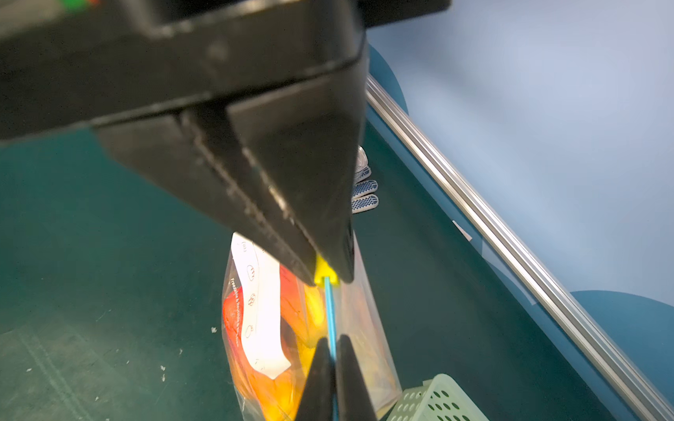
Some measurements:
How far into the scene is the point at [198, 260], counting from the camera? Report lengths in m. 0.367
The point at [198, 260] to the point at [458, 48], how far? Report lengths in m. 0.508
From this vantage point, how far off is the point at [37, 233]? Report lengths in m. 0.326
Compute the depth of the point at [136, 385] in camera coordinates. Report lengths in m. 0.283
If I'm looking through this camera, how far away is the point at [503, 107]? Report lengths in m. 0.417
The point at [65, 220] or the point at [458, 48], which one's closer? point at [65, 220]
